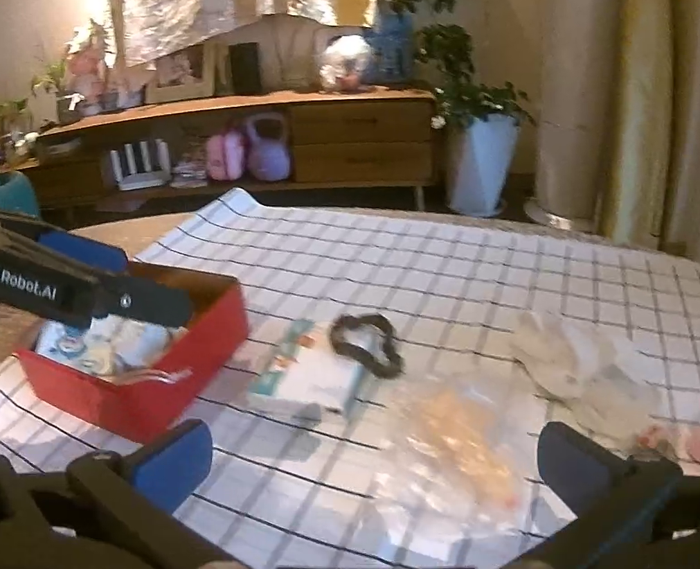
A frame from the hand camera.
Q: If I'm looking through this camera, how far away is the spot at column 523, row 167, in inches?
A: 79.4 inches.
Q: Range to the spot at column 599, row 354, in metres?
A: 0.402 metres.
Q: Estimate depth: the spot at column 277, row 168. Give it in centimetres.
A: 190.9 centimetres.
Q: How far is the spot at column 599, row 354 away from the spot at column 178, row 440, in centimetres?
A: 38.8 centimetres.
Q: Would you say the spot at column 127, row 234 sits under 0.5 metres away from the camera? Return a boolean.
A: False
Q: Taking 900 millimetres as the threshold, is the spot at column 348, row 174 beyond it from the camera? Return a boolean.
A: True
